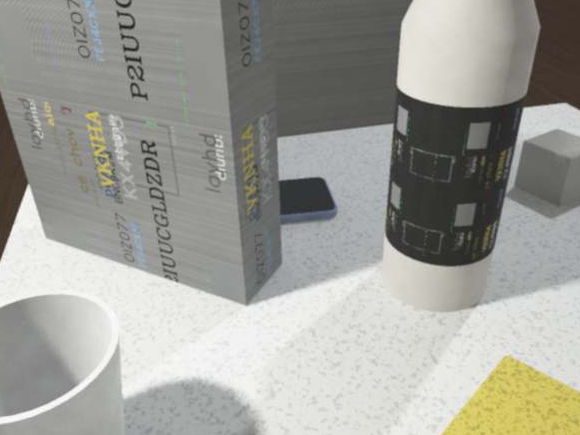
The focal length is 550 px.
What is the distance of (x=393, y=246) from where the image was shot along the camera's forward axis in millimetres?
385

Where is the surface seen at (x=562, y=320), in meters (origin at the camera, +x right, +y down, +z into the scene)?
(0.185, 0.070, 0.377)

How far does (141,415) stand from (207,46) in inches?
8.40

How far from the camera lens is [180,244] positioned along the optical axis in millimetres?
396

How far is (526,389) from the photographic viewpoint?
0.931 feet

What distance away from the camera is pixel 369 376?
339mm

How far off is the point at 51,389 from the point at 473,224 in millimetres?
266

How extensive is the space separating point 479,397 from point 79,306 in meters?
0.21

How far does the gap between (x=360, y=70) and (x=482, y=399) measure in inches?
27.41

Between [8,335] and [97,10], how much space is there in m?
0.19

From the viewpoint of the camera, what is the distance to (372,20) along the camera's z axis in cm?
85.4

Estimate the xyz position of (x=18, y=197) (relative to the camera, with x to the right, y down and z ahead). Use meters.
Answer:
(-0.915, -0.066, 1.837)

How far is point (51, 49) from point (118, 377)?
22.5 centimetres

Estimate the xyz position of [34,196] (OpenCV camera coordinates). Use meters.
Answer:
(-0.212, -0.017, 0.453)

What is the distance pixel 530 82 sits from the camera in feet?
8.77

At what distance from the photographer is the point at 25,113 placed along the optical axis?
40.5cm

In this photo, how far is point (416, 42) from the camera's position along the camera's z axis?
0.31m

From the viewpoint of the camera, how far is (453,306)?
1.260 ft
